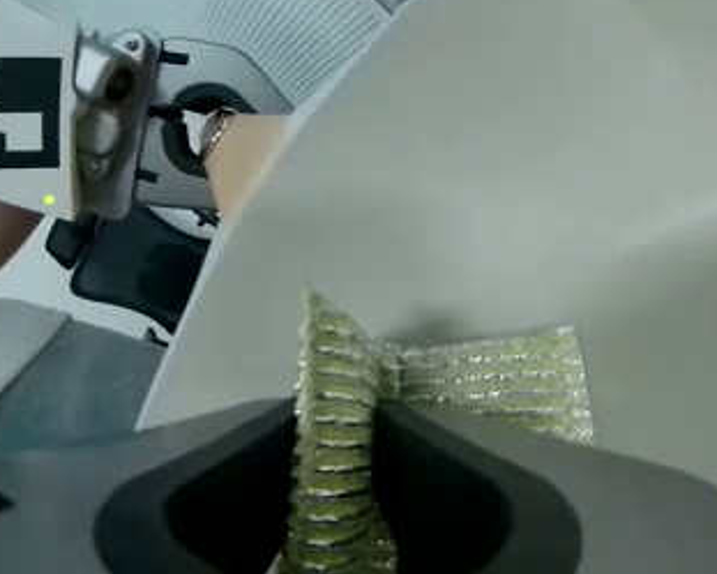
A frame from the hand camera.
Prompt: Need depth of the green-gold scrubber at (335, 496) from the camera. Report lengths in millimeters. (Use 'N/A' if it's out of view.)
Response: 95 mm.

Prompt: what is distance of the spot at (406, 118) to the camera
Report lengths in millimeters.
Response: 112 mm.

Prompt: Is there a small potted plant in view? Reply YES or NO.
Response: NO.

